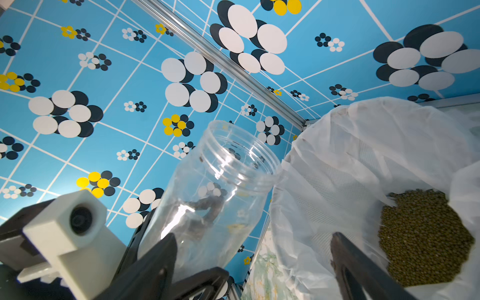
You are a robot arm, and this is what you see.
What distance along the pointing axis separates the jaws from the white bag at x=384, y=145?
0.164 m.
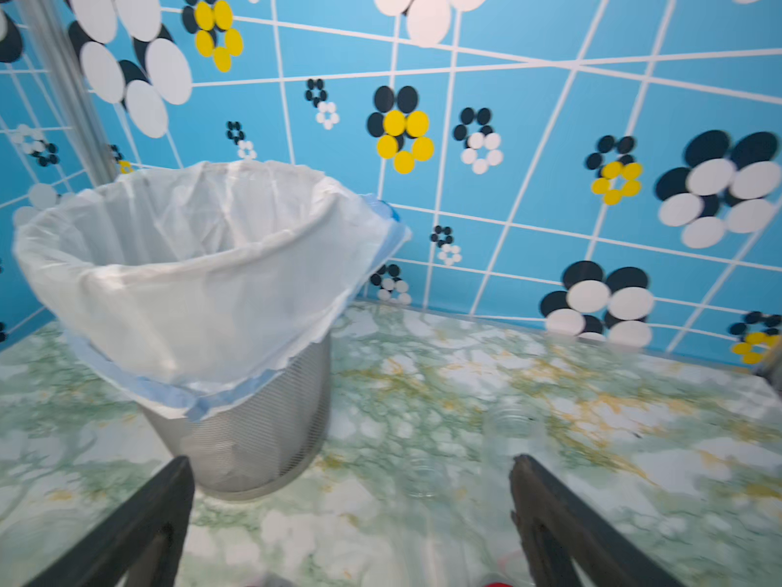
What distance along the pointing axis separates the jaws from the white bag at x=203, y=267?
0.108 m.
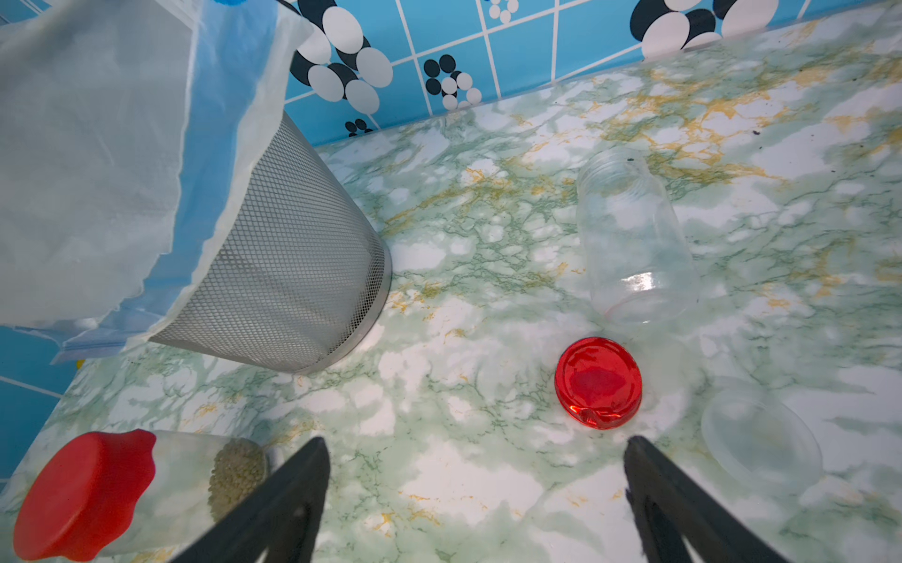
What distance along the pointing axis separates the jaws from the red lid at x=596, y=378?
0.124 m.
